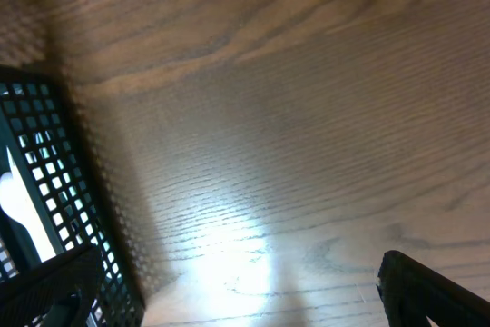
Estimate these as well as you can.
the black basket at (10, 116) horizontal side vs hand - Left.
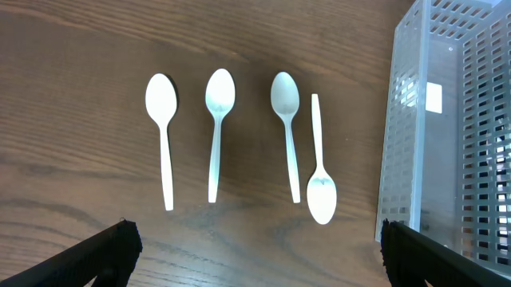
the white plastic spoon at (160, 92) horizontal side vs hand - Left.
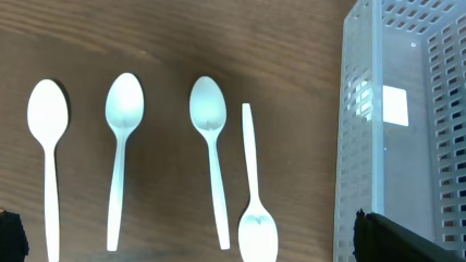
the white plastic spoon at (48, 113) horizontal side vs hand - Left.
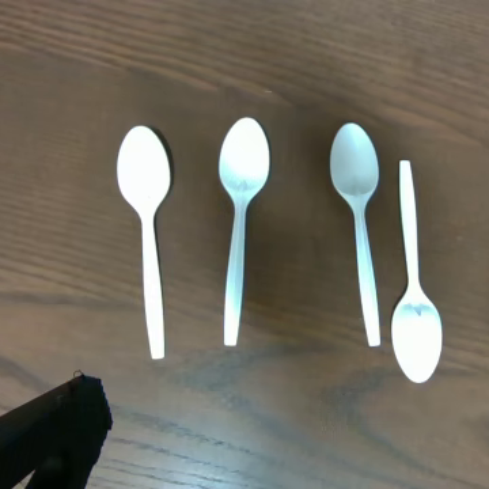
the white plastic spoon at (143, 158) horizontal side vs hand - Left.
